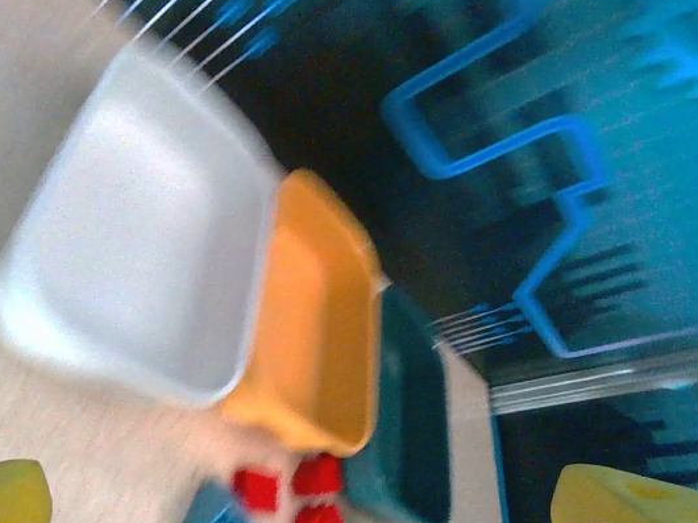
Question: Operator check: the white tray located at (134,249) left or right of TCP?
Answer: Left

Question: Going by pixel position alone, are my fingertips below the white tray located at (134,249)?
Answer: Yes

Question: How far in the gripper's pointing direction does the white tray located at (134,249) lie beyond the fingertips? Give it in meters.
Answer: About 0.289 m

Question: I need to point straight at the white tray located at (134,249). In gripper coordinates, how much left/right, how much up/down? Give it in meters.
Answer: Left: 0.124 m; down: 0.067 m

